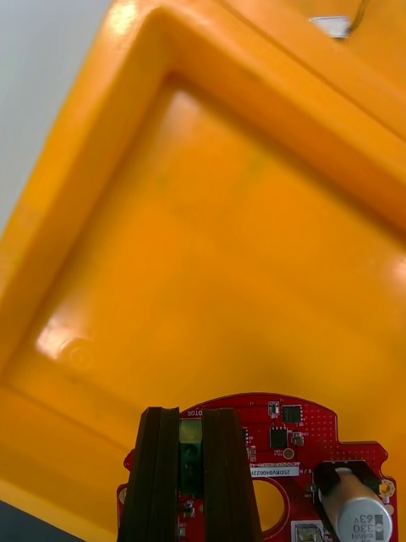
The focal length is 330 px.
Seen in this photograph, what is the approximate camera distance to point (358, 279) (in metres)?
0.237

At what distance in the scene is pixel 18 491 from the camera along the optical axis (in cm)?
21.0

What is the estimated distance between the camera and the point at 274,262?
235 mm

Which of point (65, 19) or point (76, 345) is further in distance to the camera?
point (76, 345)

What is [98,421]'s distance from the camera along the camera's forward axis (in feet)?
0.884

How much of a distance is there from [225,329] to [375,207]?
13.3cm

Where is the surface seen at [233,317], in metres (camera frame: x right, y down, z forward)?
(0.028, 0.040, 0.246)

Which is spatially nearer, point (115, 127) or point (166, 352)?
point (115, 127)

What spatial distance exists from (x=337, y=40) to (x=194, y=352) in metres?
0.226

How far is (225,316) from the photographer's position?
0.246m

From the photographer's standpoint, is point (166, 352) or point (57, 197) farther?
point (166, 352)

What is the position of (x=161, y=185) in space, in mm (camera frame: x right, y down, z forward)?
(-23, -52, 224)

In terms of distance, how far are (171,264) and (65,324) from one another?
0.307ft

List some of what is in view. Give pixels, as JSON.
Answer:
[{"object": "round red circuit board", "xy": [280, 440]}]

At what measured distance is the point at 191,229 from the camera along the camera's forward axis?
0.230m

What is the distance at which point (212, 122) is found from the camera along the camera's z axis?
0.214m

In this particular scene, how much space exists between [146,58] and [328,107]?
9.3 centimetres

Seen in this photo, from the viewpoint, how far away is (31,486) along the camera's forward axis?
0.215 meters
